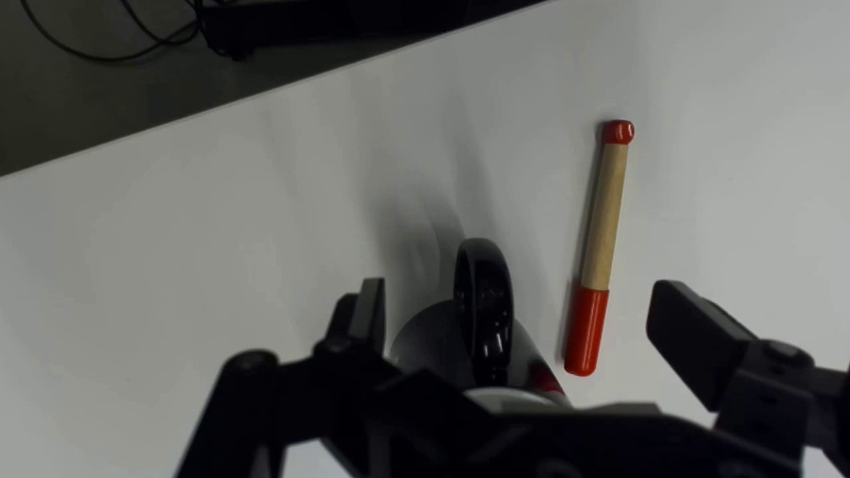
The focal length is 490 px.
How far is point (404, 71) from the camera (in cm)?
26.3
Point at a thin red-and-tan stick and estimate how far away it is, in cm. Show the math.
Pixel: (601, 245)
Opposite edges: (576, 375), (617, 120)
Span in pixels = sqrt((617 - 576)**2 + (375 - 120)**2) = 258 px
Physical span ~ 14.0 cm
Distance from the camera = focal length * physical span / span in pixels = 490 * 14.0 / 258 = 26.6 cm
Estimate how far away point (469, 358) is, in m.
0.20
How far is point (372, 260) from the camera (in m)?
0.28
